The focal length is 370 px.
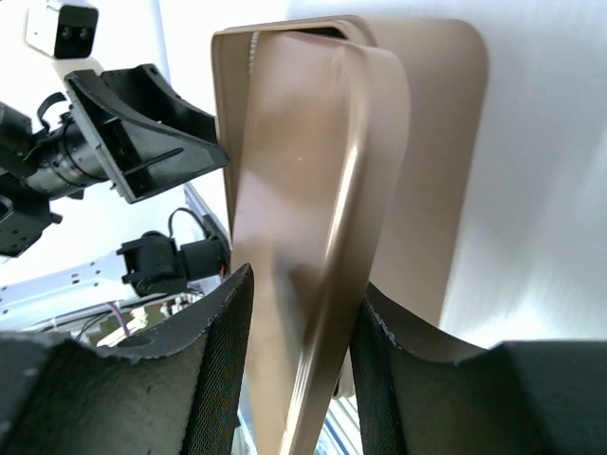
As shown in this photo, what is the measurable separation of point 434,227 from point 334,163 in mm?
81

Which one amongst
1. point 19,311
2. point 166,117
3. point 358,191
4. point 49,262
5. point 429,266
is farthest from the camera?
point 49,262

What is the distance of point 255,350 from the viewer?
17.1 centimetres

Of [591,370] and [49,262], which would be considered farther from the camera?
[49,262]

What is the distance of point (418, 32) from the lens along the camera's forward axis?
13.0 centimetres

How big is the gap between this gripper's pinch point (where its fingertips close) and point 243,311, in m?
0.04

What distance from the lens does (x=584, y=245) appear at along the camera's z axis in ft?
0.41

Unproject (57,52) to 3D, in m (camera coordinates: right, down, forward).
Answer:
(-0.185, -0.131, 0.275)

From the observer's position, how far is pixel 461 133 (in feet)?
0.48

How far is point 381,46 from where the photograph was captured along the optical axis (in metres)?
0.12

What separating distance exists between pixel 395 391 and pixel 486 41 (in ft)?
0.45

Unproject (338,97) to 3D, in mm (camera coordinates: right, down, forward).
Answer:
(9, -36, 101)

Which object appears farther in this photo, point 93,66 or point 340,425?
point 340,425

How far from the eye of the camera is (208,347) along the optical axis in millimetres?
78

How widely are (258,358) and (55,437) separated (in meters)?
0.14

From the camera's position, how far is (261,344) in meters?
0.16

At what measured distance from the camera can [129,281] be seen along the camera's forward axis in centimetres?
51.8

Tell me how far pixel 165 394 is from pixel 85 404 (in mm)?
18

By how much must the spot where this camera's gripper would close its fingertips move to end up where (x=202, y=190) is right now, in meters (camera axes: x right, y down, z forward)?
(-0.189, -0.087, 0.547)

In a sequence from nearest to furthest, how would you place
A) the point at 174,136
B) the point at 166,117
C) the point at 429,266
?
the point at 429,266 < the point at 174,136 < the point at 166,117

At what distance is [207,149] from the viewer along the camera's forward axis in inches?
10.82

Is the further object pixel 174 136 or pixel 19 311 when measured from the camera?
pixel 19 311

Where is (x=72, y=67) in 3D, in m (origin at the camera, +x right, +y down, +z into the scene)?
(-0.177, -0.121, 0.279)

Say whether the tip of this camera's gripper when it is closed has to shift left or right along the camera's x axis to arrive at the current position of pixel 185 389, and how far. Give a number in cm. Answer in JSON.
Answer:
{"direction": "left", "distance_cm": 1.7}

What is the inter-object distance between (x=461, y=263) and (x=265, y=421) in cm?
11.3

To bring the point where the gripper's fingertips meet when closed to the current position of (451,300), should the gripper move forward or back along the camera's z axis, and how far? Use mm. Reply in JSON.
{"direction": "forward", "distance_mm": 34}

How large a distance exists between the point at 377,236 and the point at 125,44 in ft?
2.55
